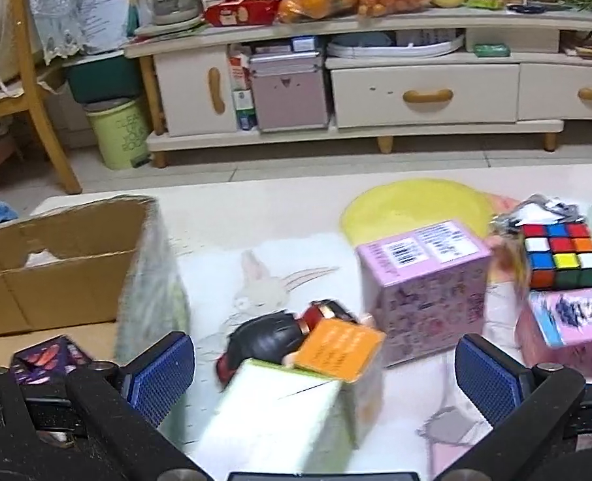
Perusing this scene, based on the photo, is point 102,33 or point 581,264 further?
point 102,33

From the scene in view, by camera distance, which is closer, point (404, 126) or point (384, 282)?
point (384, 282)

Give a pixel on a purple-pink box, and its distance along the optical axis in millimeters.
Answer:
(423, 286), 258 millimeters

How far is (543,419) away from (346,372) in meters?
0.145

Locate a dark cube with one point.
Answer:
(47, 361)

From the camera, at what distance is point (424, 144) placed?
1429mm

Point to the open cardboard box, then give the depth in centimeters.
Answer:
(47, 260), 32.9 centimeters

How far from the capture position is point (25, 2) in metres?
1.136

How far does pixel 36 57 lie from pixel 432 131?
123.0 cm

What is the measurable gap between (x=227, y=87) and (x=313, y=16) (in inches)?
12.98

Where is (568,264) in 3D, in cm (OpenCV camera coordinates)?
(16.1, 1.5, 26.0)

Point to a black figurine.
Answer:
[266, 335]

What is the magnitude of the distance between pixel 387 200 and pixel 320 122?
3.111 feet

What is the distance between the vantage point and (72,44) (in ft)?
4.502

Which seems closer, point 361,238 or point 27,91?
point 361,238

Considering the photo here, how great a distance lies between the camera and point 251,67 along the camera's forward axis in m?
1.286

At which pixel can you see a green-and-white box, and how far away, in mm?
[276,420], 197 mm

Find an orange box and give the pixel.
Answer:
[338, 348]

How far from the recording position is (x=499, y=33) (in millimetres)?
1191

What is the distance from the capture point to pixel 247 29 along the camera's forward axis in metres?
1.235

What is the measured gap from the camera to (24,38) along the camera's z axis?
3.871 feet

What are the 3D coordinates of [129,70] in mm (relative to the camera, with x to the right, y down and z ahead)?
(-527, -522, 1410)

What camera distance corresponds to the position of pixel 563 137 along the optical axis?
1.359m
